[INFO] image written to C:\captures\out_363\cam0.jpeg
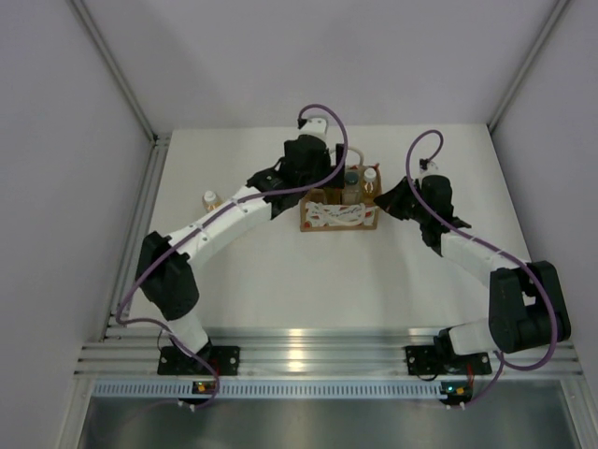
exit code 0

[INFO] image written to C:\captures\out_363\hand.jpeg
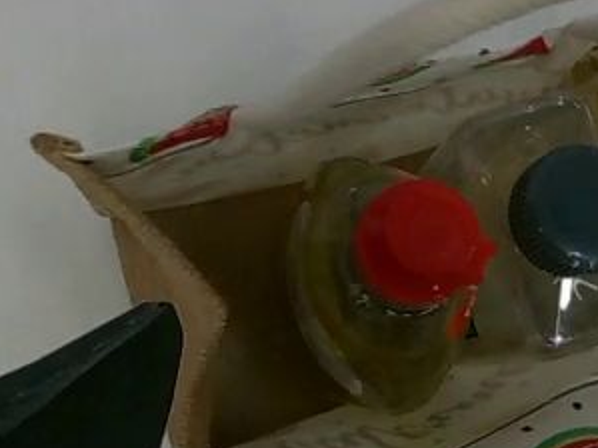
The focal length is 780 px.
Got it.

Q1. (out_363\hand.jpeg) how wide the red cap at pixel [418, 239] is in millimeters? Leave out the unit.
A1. 31

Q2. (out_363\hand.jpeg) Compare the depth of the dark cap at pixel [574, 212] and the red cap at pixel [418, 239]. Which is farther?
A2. dark cap

